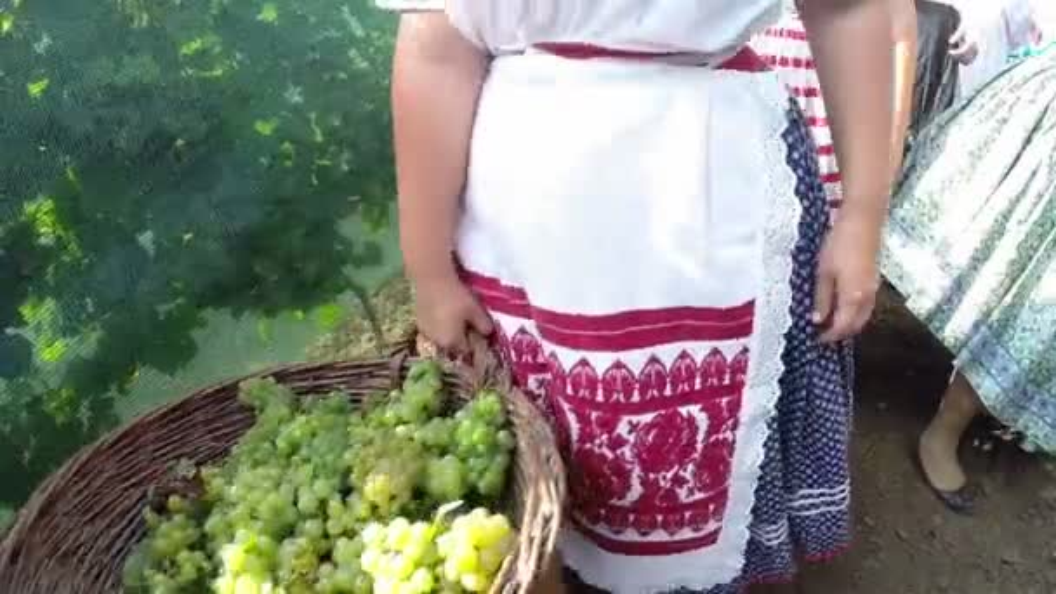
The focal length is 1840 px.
Tell me the distance from the viewpoint to the dark shoe.
[A] 1.45 meters
[B] 4.38 meters
[C] 2.52 meters
[D] 7.61 meters
B
Tell me the distance from the viewpoint to point x=897, y=355.
[A] 9.19 meters
[B] 4.95 meters
B
Tell me the distance from the viewpoint to point x=221, y=249.
[A] 3.33 meters
[B] 6.88 meters
A
Tell me the distance from the viewpoint to point x=0, y=84.
[A] 3.03 meters
[B] 0.73 meters
[C] 1.49 meters
A
Tell me the distance from the viewpoint to point x=264, y=422.
[A] 2.10 meters
[B] 3.05 meters
B
How far is it from the dark shoe at x=949, y=497 over to point x=221, y=249?
[A] 1.96 meters
[B] 1.09 meters
A
